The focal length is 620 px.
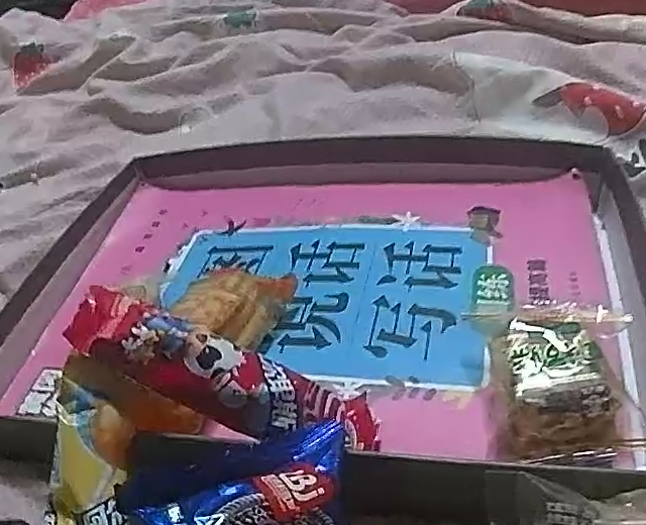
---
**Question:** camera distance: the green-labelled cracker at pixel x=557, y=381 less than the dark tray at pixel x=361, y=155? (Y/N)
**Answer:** Y

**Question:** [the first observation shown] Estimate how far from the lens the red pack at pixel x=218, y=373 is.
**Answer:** 7.9 inches

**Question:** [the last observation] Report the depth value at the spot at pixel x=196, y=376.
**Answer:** 7.8 inches

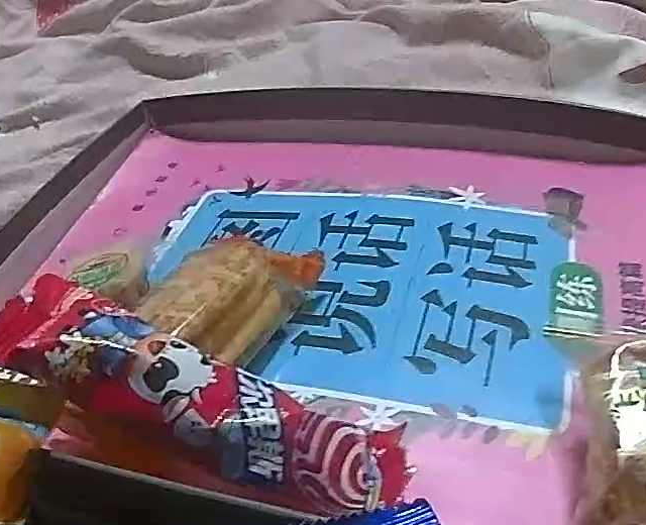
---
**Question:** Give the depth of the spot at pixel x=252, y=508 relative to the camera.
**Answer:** 4.9 inches

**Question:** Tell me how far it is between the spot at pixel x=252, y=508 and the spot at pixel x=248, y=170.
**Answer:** 8.4 inches

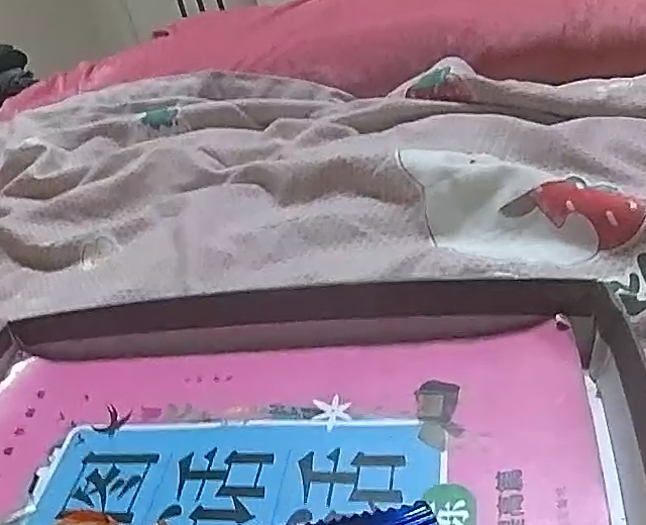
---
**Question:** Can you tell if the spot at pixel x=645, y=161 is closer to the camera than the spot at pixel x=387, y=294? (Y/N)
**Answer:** N

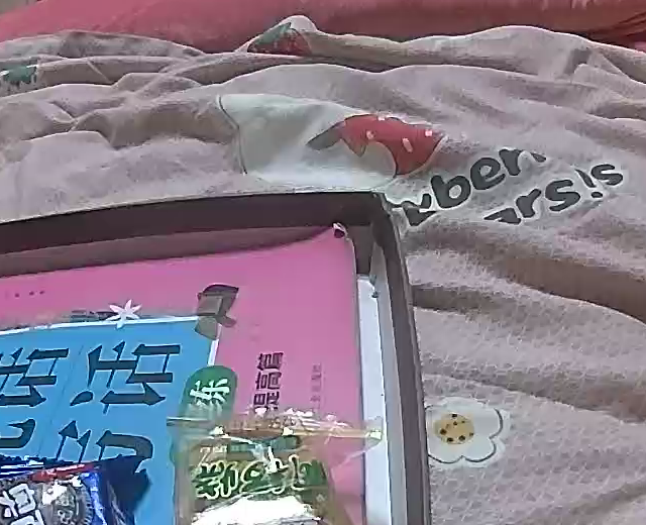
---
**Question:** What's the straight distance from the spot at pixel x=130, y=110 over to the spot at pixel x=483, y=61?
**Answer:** 11.1 inches

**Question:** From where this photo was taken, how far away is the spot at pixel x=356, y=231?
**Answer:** 11.4 inches

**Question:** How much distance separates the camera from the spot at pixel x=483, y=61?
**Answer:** 19.5 inches

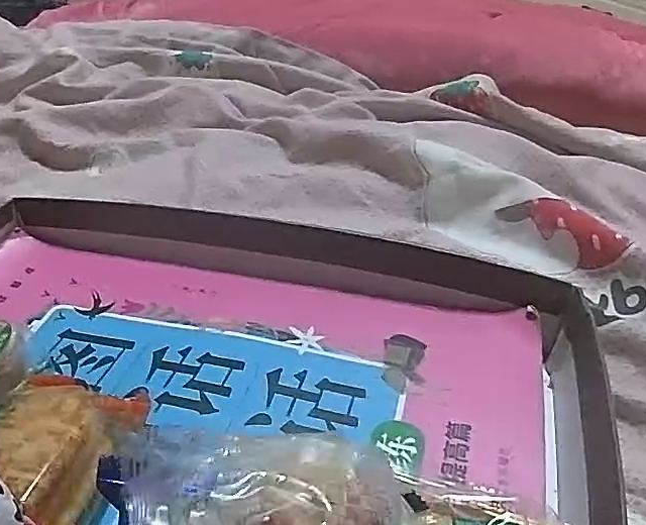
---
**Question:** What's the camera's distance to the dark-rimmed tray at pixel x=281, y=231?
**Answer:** 12.0 inches

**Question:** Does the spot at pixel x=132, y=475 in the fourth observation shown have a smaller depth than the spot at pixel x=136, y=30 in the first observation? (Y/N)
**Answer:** Y

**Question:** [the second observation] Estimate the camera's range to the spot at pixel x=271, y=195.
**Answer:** 11.4 inches

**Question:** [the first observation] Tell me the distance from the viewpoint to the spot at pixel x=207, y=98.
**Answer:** 21.1 inches

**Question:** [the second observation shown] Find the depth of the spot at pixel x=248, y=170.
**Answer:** 12.2 inches

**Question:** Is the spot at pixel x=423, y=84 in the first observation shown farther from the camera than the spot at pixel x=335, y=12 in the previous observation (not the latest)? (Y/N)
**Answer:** N

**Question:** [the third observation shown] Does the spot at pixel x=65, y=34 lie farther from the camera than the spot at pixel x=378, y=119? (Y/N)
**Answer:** Y

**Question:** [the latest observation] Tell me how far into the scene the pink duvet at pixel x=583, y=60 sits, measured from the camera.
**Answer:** 26.0 inches

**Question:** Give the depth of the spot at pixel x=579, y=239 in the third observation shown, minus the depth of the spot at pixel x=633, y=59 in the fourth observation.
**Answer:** -6.7 inches

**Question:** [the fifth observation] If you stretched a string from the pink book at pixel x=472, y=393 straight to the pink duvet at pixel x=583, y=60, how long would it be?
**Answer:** 22.5 inches

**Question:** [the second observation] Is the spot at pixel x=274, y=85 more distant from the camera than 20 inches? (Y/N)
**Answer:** N

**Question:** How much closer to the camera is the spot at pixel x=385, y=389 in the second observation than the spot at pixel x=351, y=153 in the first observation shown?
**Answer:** 7.6 inches

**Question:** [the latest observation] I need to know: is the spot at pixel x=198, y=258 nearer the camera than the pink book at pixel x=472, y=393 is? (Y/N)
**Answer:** N

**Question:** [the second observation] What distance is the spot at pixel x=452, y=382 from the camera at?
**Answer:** 7.3 inches

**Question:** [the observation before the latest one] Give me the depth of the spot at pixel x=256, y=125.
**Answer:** 15.2 inches

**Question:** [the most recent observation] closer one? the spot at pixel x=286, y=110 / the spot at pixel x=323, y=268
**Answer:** the spot at pixel x=323, y=268

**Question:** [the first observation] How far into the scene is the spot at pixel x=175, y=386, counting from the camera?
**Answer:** 7.8 inches

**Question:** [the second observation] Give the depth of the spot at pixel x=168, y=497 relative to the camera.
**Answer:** 5.2 inches

